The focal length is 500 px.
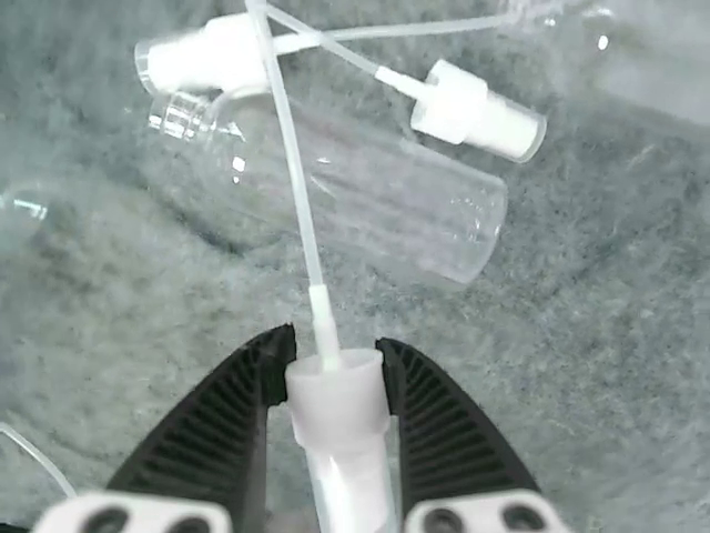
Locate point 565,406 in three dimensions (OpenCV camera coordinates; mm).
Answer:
(85, 59, 213)

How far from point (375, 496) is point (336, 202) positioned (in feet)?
0.34

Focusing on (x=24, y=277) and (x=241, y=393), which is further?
(x=24, y=277)

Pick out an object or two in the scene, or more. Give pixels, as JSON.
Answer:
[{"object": "clear bottle", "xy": [355, 189]}]

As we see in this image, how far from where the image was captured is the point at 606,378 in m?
0.21

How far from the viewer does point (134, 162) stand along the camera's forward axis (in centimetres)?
18.1

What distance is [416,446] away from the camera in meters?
0.10

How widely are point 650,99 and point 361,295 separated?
12.6 cm

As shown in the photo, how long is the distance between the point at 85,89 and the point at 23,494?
184mm

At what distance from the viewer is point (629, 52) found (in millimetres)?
172

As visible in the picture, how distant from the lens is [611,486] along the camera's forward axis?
0.23 m

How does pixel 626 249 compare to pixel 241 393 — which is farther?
pixel 626 249

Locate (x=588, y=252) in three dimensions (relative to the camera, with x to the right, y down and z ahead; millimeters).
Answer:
(86, -6, 193)

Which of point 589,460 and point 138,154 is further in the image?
point 589,460

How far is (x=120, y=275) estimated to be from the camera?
7.66 inches

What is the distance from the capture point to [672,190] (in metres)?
0.19

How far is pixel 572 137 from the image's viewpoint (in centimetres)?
18.0

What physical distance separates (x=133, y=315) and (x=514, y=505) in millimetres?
169
